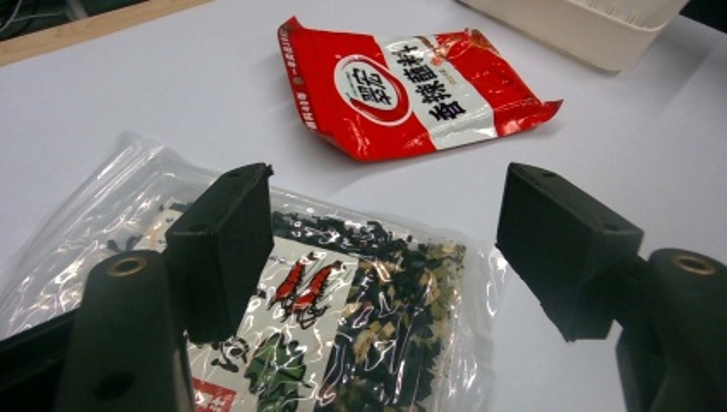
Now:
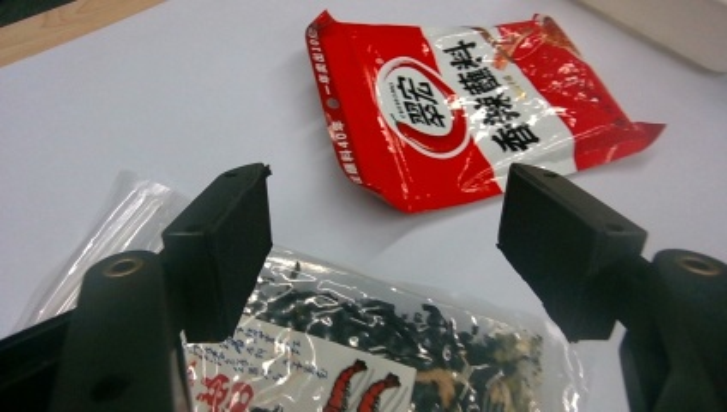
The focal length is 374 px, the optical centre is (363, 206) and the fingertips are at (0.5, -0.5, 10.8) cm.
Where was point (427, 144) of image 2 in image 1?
[376, 115]
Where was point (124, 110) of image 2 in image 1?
[124, 90]
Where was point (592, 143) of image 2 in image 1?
[508, 114]
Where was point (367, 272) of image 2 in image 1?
[327, 200]
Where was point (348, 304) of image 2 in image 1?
[307, 219]
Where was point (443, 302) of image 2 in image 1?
[387, 222]
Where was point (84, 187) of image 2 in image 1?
[87, 146]
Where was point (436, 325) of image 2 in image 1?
[378, 234]
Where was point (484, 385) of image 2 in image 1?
[414, 274]
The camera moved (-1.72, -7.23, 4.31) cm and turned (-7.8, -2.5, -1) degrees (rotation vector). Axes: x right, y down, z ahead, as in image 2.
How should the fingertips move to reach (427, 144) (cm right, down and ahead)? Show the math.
Match in image 1: (376, 115)
Lens distortion: small
Corrected for the turn = (376, 115) rotated by (7.8, 2.5, 1) degrees = (395, 59)
Shift in y = 59 - 144 = -85 px
Pixels from centre = 59 - 206 = -147 px
Depth = (focal length * move down - pixels from centre * move ahead) / shift = (374 * (-7.23) - (-147) * 4.31) / (-85) = (-2704.02 - (-633.57)) / (-85) = -2070.45 / (-85) = 24.4 cm
Right of the camera = (x - centre x) * depth / focal length = (427 - 363) * 24.4 / 374 = 4.2 cm
Down from the camera = (y - centre y) * depth / focal length = (144 - 206) * 24.4 / 374 = -4.0 cm
From the fingertips = (right, down, depth) - fingertips = (4.2, -4.0, 24.4) - (0.5, -0.5, 10.8) = (3.7, -3.5, 13.6) cm
If I closed now, would that point be between the fingertips? no
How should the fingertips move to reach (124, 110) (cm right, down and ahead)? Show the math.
Match in image 1: (124, 90)
Lens distortion: small
Corrected for the turn = (124, 90) rotated by (7.8, 2.5, 1) degrees = (137, 31)
Shift in y = 31 - 110 = -79 px
Pixels from centre = 31 - 206 = -175 px
Depth = (focal length * move down - pixels from centre * move ahead) / shift = (374 * (-7.23) - (-175) * 4.31) / (-79) = (-2704.02 - (-754.25)) / (-79) = -1949.77 / (-79) = 24.7 cm
Right of the camera: about -16.0 cm
Down from the camera: about -6.4 cm
From the fingertips = (right, down, depth) - fingertips = (-16.0, -6.4, 24.7) - (0.5, -0.5, 10.8) = (-16.5, -5.9, 13.9) cm
If I closed now, would that point be between the fingertips? no
